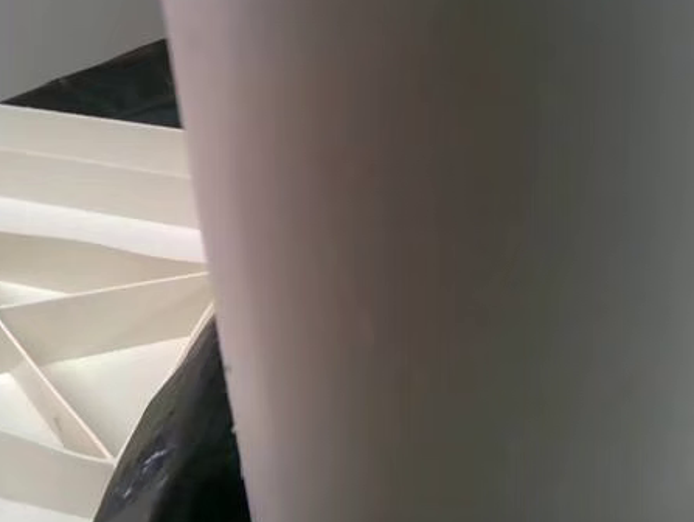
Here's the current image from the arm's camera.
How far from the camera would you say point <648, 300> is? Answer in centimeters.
about 5.0 centimetres
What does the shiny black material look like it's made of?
It looks like thin plastic.
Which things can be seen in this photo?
A smooth greyish surface up close, a cream ribbed structure, and some shiny black sheeting.
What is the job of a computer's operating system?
It manages the computer's hardware and lets other programs run.
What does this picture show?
A large, smooth, pale surface fills most of the view up close, with a cream-coloured ribbed structure and shiny black material behind it on the left.
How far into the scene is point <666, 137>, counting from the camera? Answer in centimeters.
about 4.4 centimetres
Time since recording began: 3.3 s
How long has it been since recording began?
3.3 seconds
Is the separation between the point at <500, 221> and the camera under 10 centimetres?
yes
